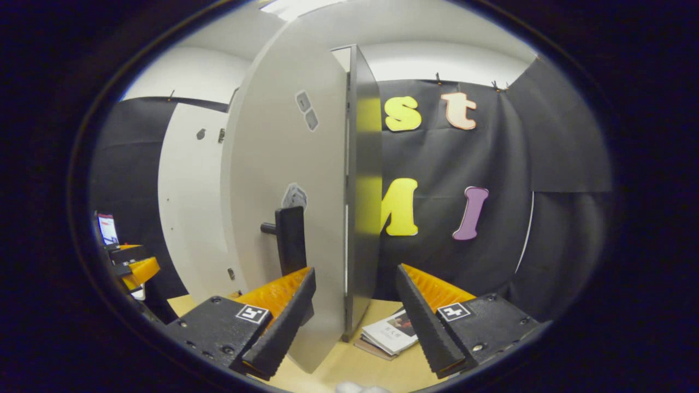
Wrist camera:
> Judging by depth only, is pixel <461, 120> nearer to the viewer than pixel <227, 132>? Answer yes or no.
No.
> Pixel <227, 132> to pixel <457, 243>, how far?
Approximately 91.9 centimetres.
> Tell me whether pixel <409, 242> is closer to the camera than pixel <284, 257>. Answer yes or no.
No.
> i need the depth for pixel <457, 243>
Approximately 71.4 centimetres.
> I'm checking: pixel <401, 130> further than 190 centimetres from the camera? Answer yes or no.
No.
> Would you say pixel <486, 250> lies more than 100 centimetres from where the camera is? Answer yes or no.
No.
> For the log: distance between pixel <461, 120> and pixel <284, 257>?
Approximately 96.5 centimetres.
